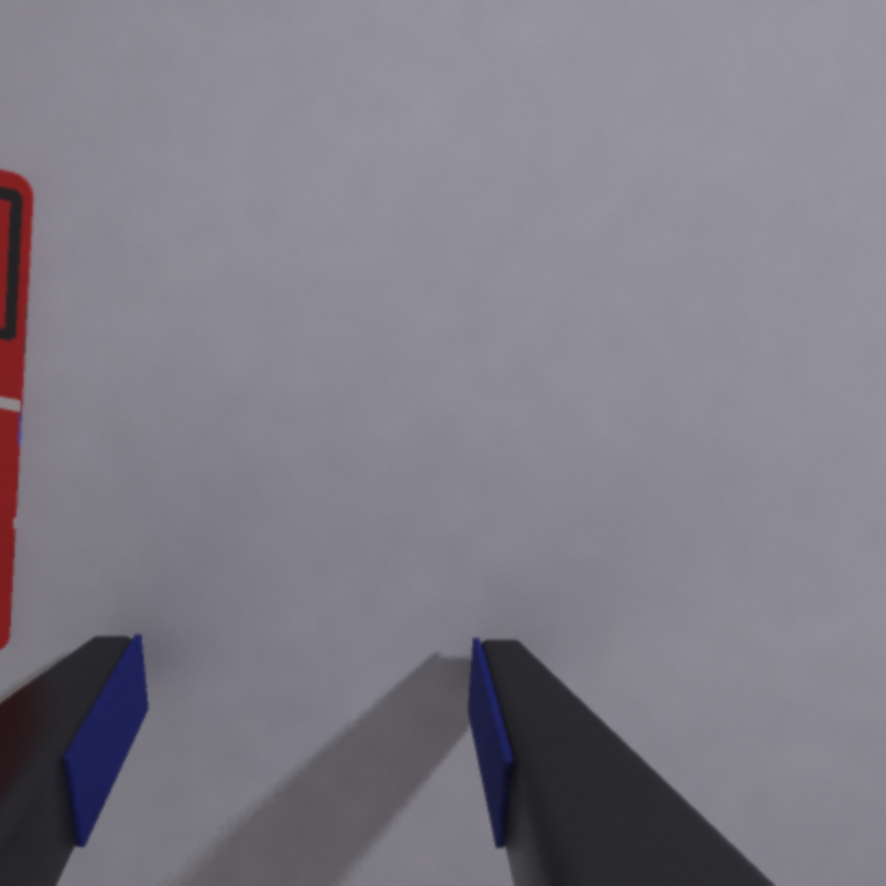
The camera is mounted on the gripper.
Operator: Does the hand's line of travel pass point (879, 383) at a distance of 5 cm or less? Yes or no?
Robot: no
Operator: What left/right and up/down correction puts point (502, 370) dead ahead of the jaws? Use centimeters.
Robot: 3.4 cm right, then 5.6 cm up
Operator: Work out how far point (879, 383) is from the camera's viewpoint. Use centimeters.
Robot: 11.6 cm
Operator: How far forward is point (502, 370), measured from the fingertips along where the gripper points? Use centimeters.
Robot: 0.5 cm
